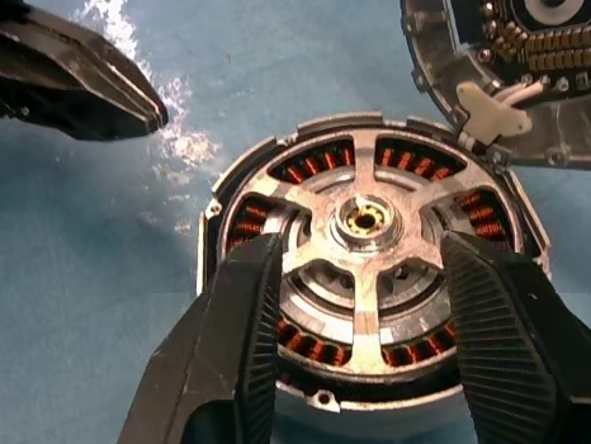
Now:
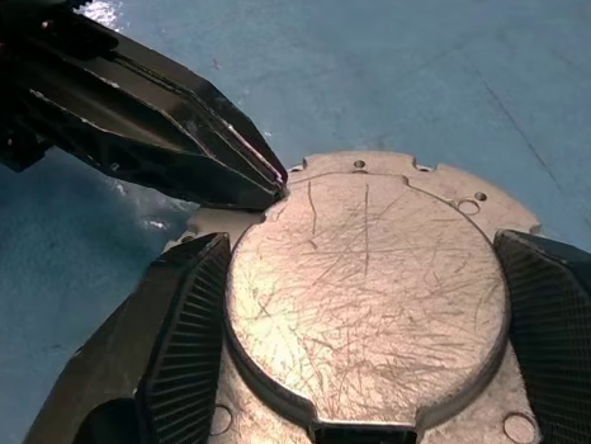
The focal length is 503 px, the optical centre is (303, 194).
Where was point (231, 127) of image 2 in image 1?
moved
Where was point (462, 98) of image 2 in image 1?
hidden
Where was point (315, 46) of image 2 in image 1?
[315, 33]
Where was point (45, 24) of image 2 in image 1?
moved
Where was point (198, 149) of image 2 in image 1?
moved
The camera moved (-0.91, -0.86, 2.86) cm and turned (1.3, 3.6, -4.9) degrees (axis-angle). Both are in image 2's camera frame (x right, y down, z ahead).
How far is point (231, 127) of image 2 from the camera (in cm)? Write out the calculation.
Match in image 1: it moved, so can't triangulate
Estimated depth ≈ 11.9 cm
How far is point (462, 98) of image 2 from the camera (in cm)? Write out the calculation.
Match in image 1: hidden, so can't triangulate
Estimated depth ≈ 22.2 cm
